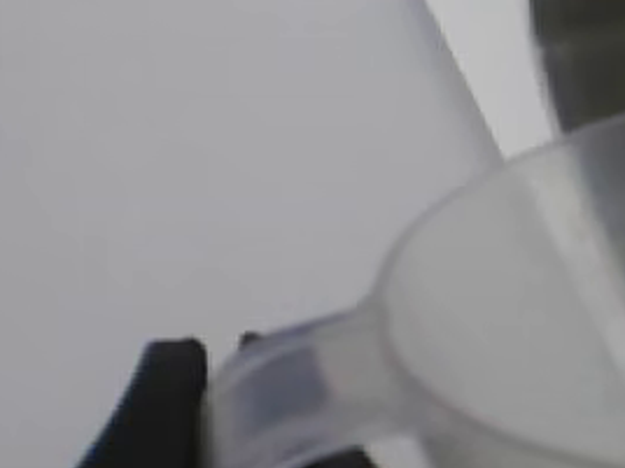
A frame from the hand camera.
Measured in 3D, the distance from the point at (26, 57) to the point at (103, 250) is 10 centimeters.
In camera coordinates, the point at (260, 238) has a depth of 49 centimeters.
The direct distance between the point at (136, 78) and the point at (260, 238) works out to 9 centimeters.
